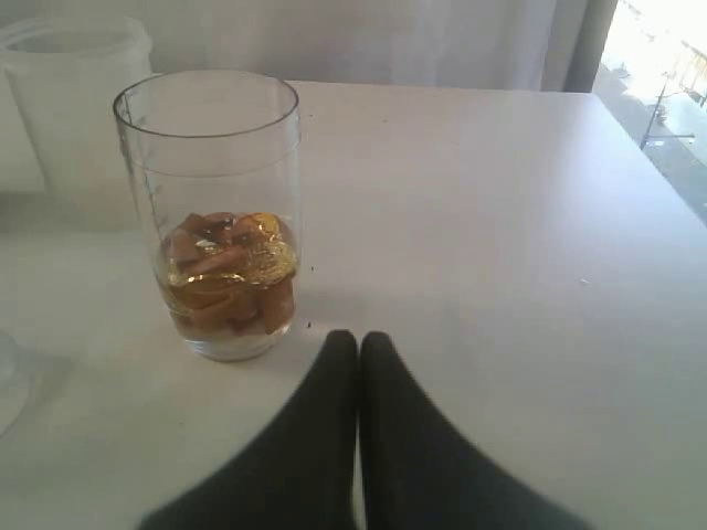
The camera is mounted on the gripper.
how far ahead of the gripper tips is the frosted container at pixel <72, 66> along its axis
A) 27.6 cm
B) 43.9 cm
A)

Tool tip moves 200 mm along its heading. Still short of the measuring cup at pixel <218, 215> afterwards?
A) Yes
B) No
B)

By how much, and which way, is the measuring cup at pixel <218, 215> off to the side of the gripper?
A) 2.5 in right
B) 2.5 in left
B)

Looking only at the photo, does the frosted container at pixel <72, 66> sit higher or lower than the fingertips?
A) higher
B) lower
A)

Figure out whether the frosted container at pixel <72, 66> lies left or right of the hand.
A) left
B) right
A)

